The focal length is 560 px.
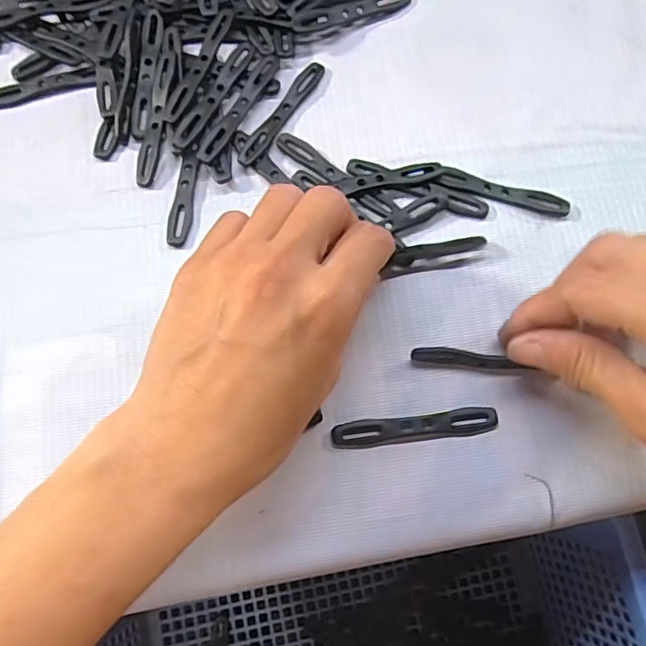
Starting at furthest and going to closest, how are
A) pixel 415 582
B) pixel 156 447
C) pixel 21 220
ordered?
pixel 415 582
pixel 21 220
pixel 156 447

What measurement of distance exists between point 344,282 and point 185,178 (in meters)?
0.118

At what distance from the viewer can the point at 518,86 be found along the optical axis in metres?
0.284

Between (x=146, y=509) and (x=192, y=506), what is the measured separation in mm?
14

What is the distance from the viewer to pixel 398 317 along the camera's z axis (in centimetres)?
25.3

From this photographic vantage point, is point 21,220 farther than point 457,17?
No

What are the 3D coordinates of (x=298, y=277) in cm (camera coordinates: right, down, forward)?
(-0.8, -1.5, 18.2)

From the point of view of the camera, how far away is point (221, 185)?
267 millimetres

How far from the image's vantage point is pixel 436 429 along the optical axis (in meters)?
0.235

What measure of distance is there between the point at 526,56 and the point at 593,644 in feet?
1.067

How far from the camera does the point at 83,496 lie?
17.4 centimetres

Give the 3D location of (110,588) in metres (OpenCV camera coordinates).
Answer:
(-0.065, 0.081, 0.172)

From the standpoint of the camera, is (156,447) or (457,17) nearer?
(156,447)

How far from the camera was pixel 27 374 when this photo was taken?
242mm

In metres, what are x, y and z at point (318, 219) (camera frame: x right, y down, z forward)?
(-0.002, -0.036, 0.199)

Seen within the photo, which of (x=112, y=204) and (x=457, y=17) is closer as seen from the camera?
(x=112, y=204)

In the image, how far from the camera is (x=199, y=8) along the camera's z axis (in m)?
0.283

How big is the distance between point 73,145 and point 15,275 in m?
0.069

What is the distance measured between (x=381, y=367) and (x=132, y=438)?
10.9 cm

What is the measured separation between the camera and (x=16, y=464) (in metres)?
0.235

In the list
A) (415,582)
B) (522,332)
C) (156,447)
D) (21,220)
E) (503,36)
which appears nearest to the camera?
(156,447)

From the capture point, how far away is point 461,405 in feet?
0.791

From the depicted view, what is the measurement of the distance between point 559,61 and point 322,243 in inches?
7.11
